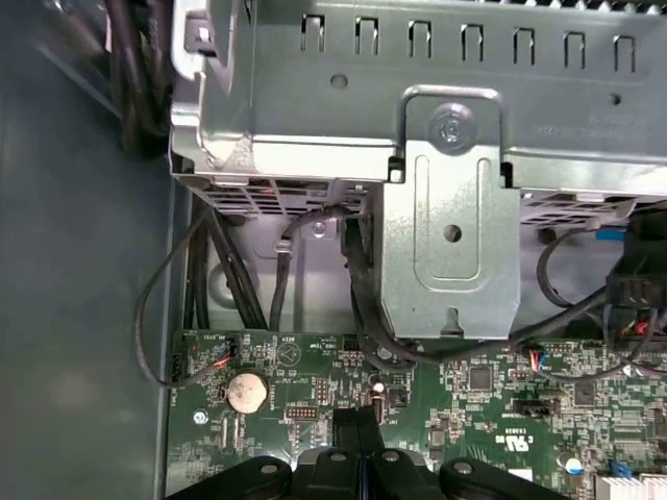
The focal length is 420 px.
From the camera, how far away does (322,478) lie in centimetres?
9.3

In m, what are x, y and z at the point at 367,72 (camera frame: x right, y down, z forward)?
(0.013, -0.064, 0.144)

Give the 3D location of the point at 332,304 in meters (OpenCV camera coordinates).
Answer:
(0.001, 0.028, 0.233)

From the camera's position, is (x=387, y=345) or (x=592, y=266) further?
(x=592, y=266)

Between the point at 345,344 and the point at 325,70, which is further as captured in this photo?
the point at 345,344

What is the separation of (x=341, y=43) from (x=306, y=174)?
0.156ft

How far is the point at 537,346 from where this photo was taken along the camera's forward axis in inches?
8.34

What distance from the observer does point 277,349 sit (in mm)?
216

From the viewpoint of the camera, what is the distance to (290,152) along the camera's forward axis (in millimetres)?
142

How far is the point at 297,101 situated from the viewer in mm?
142

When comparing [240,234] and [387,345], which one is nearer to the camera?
[387,345]

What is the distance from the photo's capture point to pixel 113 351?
15.7 centimetres

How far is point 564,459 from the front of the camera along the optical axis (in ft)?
0.717

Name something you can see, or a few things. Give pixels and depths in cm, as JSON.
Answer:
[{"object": "metal drive cage", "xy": [448, 208], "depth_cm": 14.2}, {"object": "coin battery", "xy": [247, 391], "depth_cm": 20.8}]

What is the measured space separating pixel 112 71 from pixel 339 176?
7.8 cm

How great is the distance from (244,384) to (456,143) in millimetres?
151

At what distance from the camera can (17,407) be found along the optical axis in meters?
0.106

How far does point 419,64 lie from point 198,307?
0.542ft
